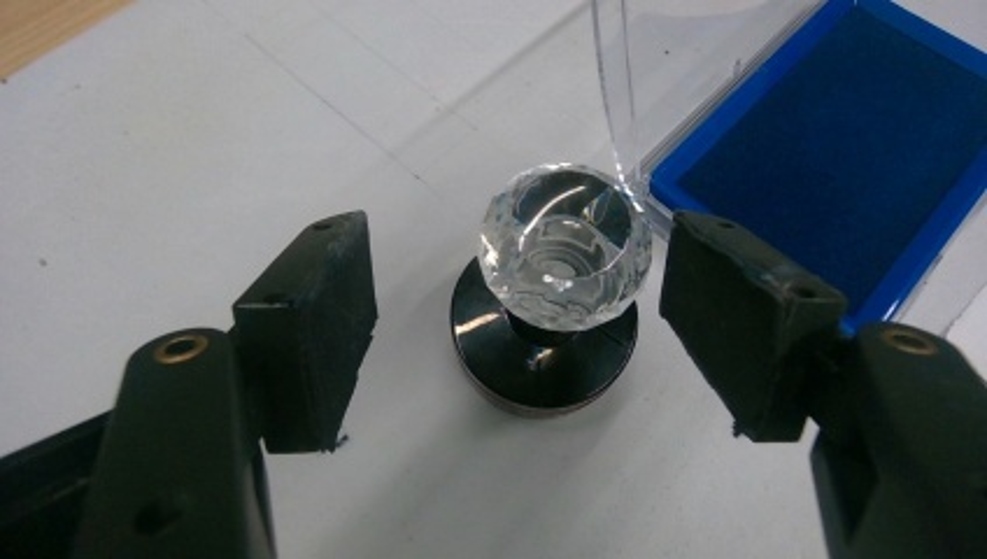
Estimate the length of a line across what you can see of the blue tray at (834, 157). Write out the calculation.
Real span ≈ 8.1 cm
Edges: (753, 78), (957, 225)
Span in the image = √((957 − 753)² + (225 − 78)²) = 251 px
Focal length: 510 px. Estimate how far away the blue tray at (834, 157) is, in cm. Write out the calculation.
Distance from the camera = focal length × real span / span in the image = 510 × 8.1 / 251 = 16.5 cm
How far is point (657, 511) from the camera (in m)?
0.14
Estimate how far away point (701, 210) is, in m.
0.16
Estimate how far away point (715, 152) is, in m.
0.17
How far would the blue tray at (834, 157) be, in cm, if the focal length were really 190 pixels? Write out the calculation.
Distance from the camera = focal length × real span / span in the image = 190 × 8.1 / 251 = 6.1 cm
